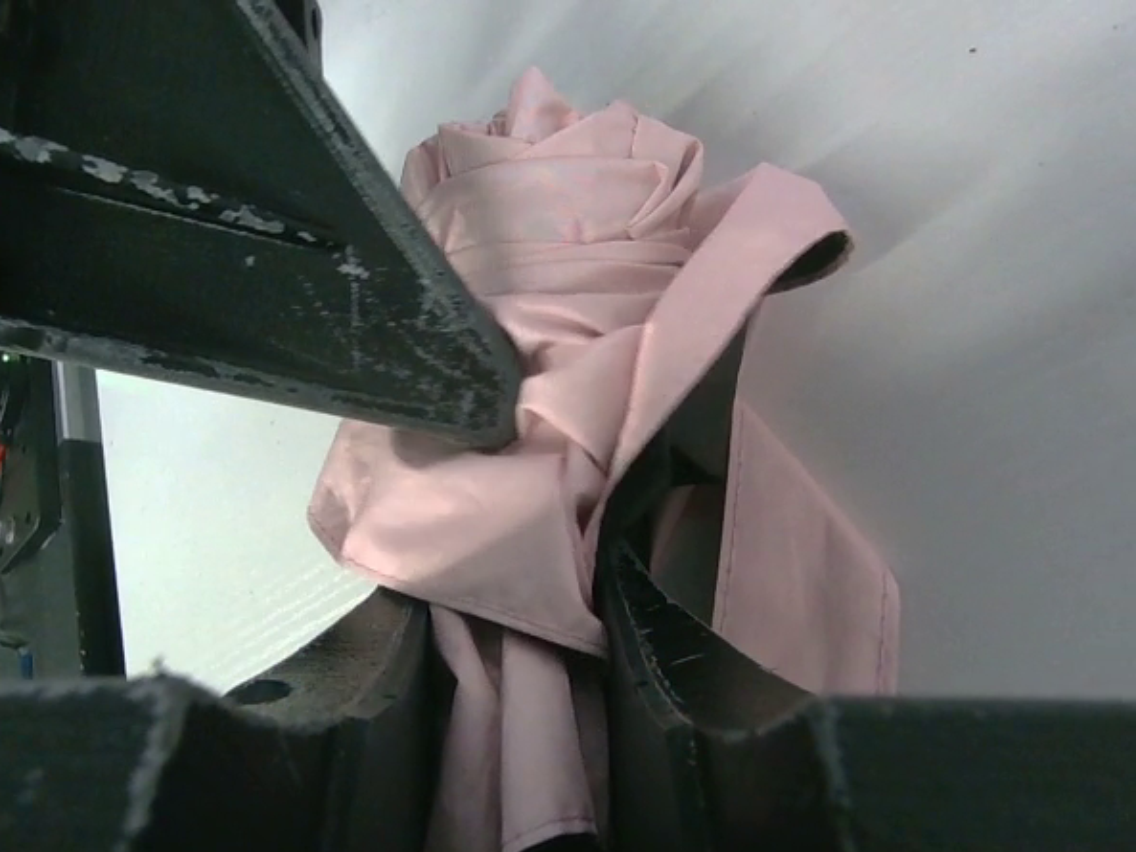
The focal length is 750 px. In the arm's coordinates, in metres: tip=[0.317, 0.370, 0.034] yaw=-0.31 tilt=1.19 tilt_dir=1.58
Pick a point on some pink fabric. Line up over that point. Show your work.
Pink fabric: at (619, 272)
Going straight down, the gripper lands at: (525, 549)
Error right in the image ≈ 0.036 m
Error up in the image ≈ 0.041 m
Image right, in the arm's axes = (cos(yaw), sin(yaw)) = (cos(-0.31), sin(-0.31)) = (0.952, -0.305)
Image up, in the arm's axes = (-sin(yaw), cos(yaw)) = (0.305, 0.952)
Move = error right * image right + error up * image up = 0.036 * (0.952, -0.305) + 0.041 * (0.305, 0.952) = (0.047, 0.028) m
Goal = tip + move = (0.317, 0.370) + (0.047, 0.028) = (0.364, 0.398) m
Distance to move = sqrt(0.047^2 + 0.028^2) = 0.055 m
Lined up to begin with (within 0.02 m)? 0.055 >= 0.02, so no
